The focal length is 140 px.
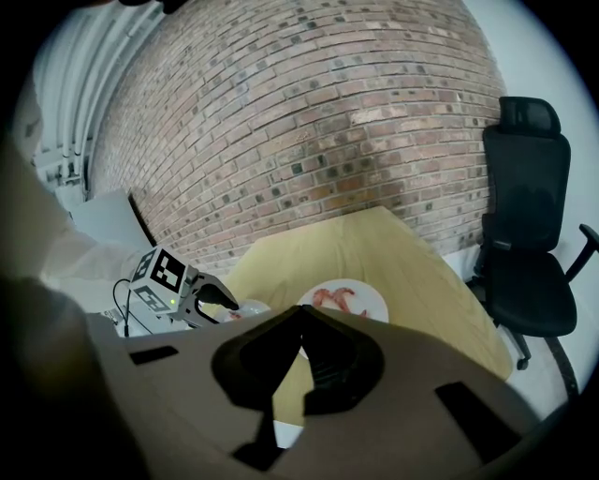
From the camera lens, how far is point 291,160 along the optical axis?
1.718 feet

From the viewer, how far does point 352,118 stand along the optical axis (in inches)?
16.29

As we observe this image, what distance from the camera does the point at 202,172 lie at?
592 millimetres

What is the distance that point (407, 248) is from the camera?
0.274 metres

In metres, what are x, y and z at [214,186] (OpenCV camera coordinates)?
(-0.428, -0.247, 0.617)

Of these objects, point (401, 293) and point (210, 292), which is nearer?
point (401, 293)

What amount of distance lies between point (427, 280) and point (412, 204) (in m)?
0.480

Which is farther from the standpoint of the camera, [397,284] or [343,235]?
[343,235]

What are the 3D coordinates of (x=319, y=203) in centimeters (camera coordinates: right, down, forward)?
(8.0, -13.7, 59.1)

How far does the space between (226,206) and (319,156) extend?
20.03 inches

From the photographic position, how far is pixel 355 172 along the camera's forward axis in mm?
507

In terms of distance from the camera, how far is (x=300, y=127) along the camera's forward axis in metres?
0.458

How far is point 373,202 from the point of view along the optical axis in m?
0.548

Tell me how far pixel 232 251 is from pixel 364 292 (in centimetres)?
78.4

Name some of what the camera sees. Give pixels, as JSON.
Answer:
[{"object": "black office chair", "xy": [530, 234]}]

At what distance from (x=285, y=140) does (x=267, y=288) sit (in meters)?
0.527

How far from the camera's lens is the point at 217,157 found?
549 millimetres

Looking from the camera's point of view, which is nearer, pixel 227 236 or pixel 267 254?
pixel 267 254
